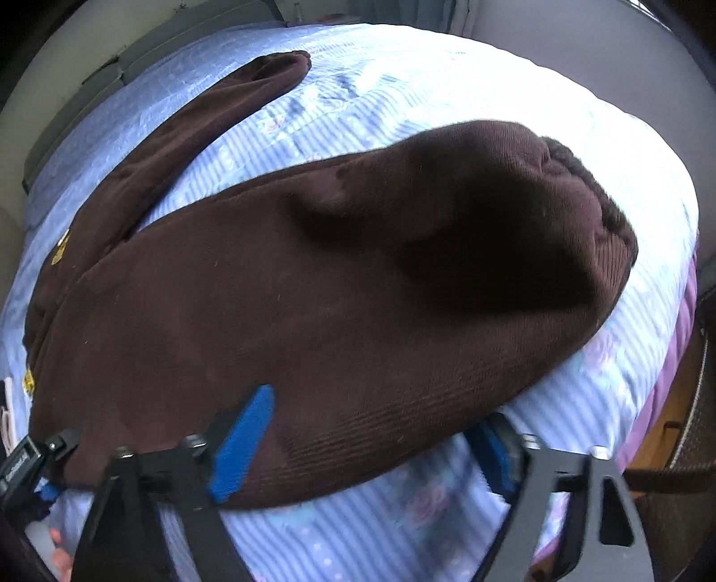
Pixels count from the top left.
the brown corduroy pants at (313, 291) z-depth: 4.3 inches
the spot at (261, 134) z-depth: 7.0 inches
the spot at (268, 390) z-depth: 3.7 inches
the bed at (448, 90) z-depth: 7.0 inches
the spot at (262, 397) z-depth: 3.5 inches
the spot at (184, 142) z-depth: 7.1 inches
